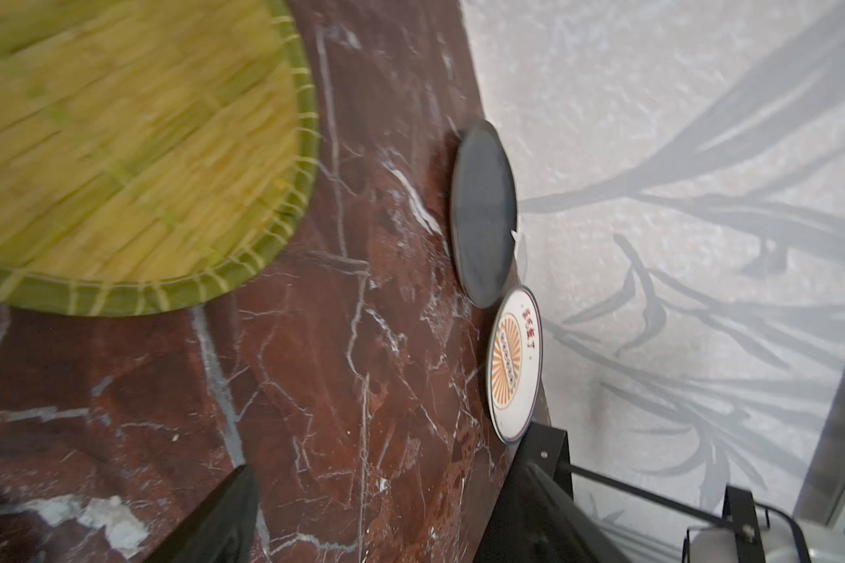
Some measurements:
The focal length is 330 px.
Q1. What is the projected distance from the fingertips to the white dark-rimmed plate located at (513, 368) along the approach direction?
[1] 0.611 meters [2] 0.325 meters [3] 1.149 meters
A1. 2

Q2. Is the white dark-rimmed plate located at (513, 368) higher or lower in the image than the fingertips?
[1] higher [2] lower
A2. 1

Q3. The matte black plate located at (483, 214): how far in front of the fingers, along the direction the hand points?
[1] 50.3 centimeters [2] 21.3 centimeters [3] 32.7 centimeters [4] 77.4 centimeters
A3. 3

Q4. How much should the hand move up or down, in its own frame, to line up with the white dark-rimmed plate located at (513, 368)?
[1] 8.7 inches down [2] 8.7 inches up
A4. 1

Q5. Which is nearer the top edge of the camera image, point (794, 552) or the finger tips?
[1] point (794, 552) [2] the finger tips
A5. 2

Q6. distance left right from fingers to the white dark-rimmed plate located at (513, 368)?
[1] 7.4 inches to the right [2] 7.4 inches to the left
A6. 1

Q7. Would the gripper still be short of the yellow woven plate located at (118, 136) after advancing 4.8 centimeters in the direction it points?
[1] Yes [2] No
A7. 1

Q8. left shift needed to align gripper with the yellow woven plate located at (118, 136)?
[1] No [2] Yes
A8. 2

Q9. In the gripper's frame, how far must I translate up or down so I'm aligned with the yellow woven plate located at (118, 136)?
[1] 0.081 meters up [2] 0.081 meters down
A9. 1

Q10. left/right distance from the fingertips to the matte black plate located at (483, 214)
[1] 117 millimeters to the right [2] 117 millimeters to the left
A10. 1

